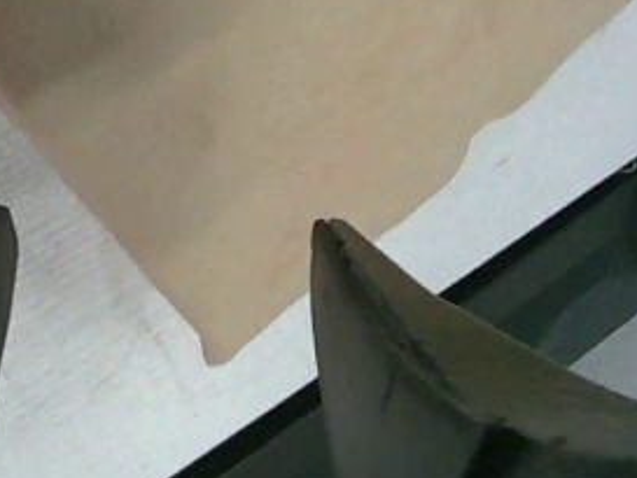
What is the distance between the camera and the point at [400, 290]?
Roughly 11.1 cm.
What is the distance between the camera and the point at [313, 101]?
Roughly 20.4 cm.
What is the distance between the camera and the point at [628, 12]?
Roughly 33.5 cm.
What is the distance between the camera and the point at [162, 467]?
Roughly 33.3 cm.
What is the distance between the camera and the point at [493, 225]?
Roughly 37.4 cm.
